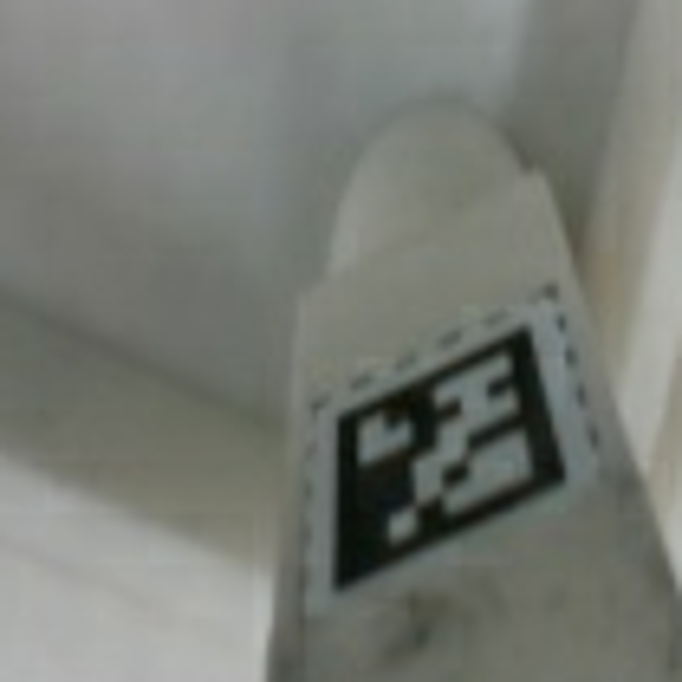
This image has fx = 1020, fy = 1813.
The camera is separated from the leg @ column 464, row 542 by 3.2 in.
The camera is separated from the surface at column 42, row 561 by 5.2 in.
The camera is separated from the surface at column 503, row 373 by 3.7 in.
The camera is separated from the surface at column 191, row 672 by 5.3 in.
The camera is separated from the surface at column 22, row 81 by 5.7 in.
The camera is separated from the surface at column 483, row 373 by 3.8 in.
